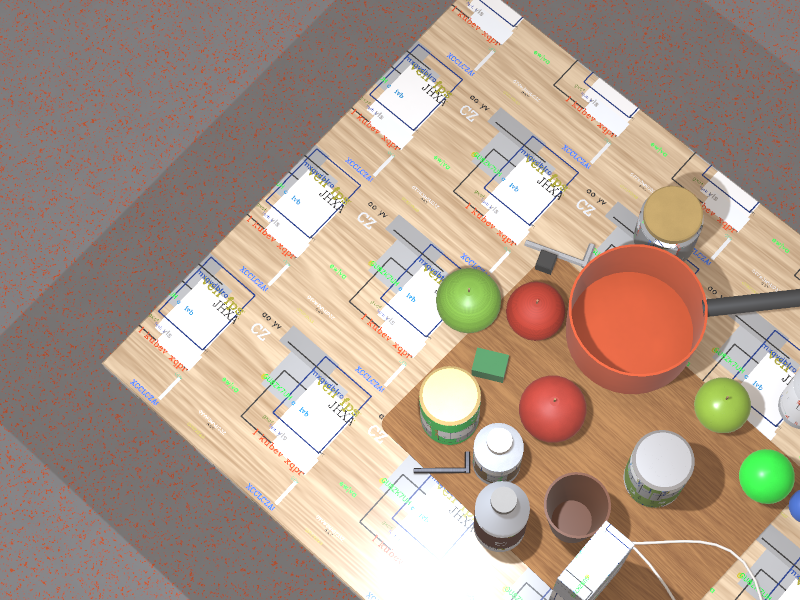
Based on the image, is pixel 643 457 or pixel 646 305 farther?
pixel 646 305

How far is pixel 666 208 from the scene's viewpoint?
2.178 meters

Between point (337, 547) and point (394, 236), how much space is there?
0.413 m

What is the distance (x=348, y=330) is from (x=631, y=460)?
408 mm

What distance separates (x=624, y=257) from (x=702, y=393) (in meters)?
0.197

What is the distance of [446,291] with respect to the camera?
218.4 centimetres

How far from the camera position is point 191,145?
301.3cm

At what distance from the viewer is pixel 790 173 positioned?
2971mm

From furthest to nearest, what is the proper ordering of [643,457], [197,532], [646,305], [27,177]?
1. [27,177]
2. [197,532]
3. [646,305]
4. [643,457]

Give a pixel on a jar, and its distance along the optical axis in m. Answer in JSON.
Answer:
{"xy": [670, 221], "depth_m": 2.173}

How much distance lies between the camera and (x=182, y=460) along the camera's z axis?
2844mm

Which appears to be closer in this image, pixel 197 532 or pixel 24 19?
pixel 197 532

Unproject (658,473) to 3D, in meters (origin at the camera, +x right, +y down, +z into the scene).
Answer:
(0.305, 0.205, 2.064)

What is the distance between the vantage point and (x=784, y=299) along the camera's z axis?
2.124 metres

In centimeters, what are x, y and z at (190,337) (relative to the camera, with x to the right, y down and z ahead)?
(-26.9, 4.8, 224.7)

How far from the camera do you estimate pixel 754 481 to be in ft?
6.926

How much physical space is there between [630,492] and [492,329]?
0.273 metres

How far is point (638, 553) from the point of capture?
214.3 cm
